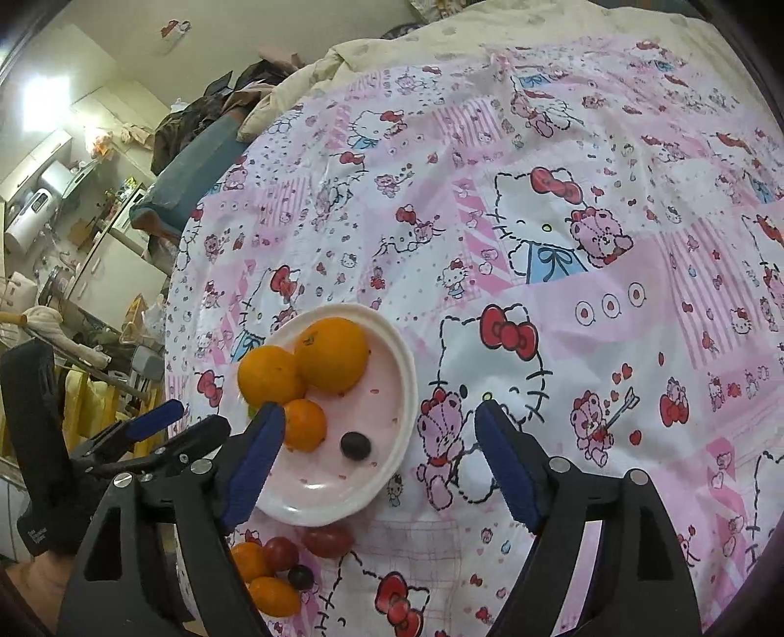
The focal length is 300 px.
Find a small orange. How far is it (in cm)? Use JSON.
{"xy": [330, 352], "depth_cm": 22.8}
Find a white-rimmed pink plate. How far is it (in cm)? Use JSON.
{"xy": [319, 487], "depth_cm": 21.9}
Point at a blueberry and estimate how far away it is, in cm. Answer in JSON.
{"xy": [355, 445], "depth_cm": 21.2}
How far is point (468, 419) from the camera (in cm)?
18.6
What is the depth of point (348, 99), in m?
0.474
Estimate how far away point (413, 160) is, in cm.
35.3
